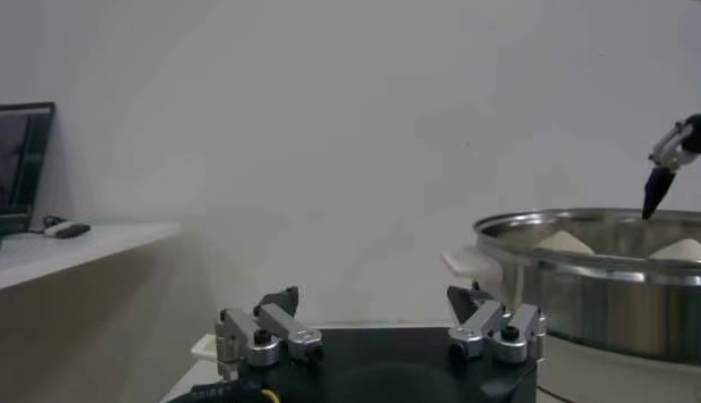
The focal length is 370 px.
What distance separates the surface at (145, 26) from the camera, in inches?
26.5
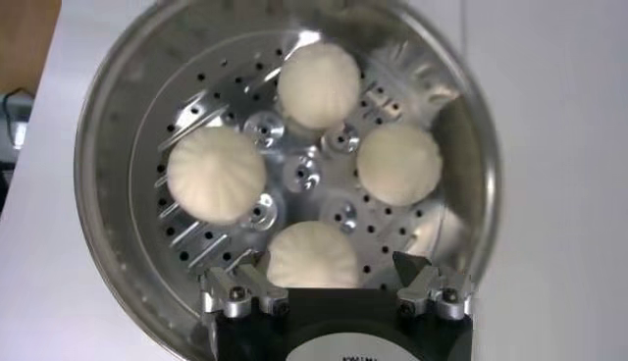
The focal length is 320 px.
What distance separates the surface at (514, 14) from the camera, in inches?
21.2
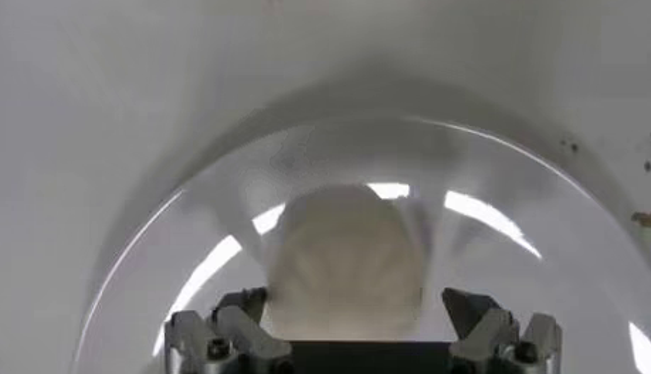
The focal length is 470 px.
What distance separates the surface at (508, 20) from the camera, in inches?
9.8
